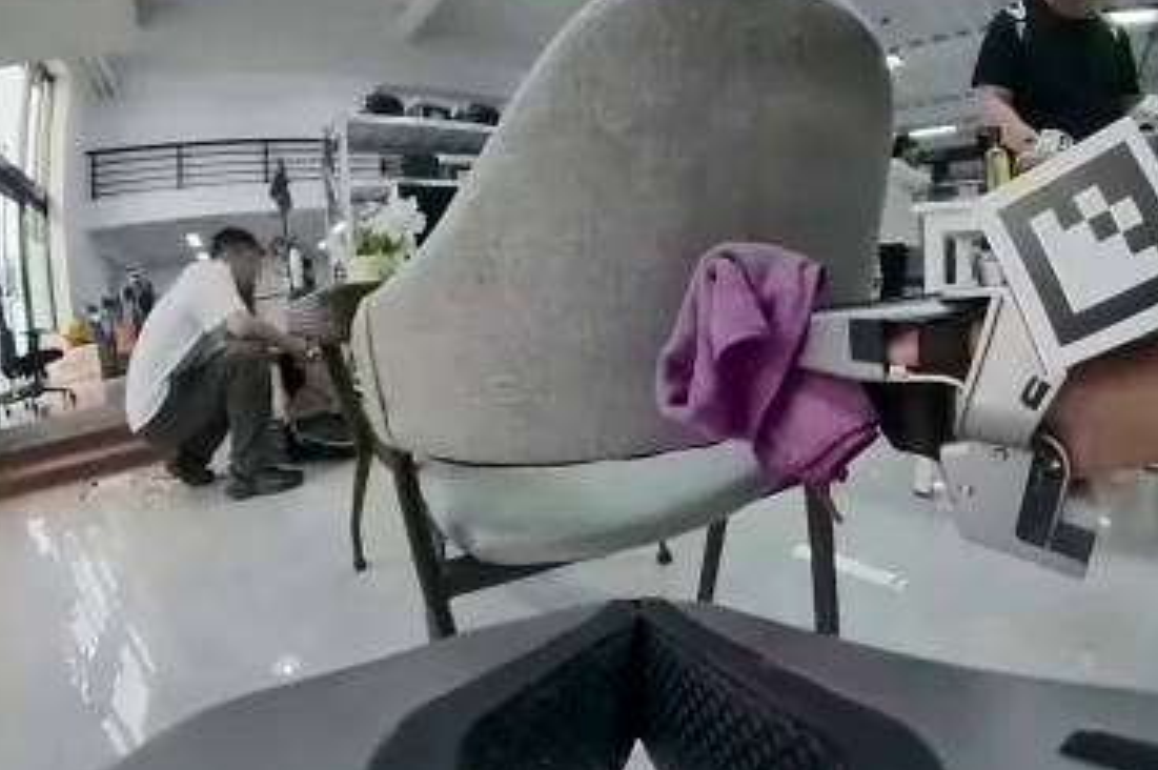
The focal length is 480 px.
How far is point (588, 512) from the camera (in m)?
0.436
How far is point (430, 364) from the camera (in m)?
0.279
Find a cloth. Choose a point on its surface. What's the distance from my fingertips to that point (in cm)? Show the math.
Where the fingertips would meet: pixel (665, 584), depth ≈ 11.0 cm
Cloth: pixel (749, 367), depth ≈ 22.5 cm
Ahead = object depth − fingertip depth = 22.5 − 11.0 = 11.5 cm
Right of the fingertips ≈ 4.8 cm
Down from the fingertips ≈ -5.2 cm
Straight-line distance = √(ahead² + right² + down²) = √(11.5² + 4.8² + (-5.2)²) = 13.5 cm
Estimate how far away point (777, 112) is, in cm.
23.2
